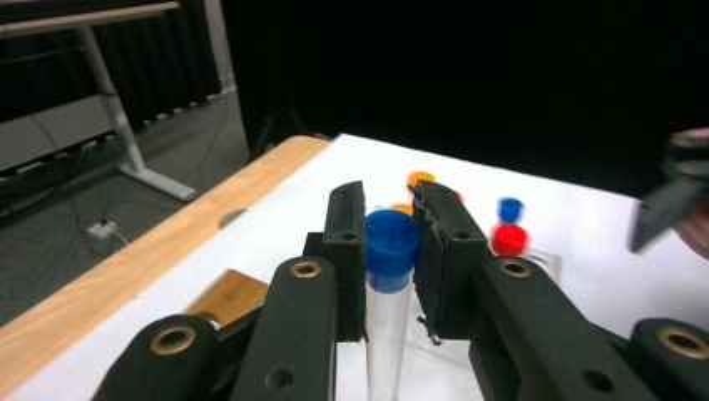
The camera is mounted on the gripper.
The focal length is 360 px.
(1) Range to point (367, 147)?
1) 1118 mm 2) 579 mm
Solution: 2) 579 mm
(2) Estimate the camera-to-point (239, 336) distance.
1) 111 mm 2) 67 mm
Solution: 2) 67 mm
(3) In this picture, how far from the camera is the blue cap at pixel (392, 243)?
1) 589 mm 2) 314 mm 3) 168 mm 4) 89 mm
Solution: 4) 89 mm
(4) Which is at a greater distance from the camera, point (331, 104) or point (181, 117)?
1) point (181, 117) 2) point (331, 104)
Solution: 1) point (181, 117)
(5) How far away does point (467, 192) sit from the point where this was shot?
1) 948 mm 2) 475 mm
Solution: 2) 475 mm
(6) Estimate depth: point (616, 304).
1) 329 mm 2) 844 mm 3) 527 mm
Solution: 1) 329 mm
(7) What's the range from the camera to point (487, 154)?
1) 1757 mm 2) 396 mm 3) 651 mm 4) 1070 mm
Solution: 4) 1070 mm
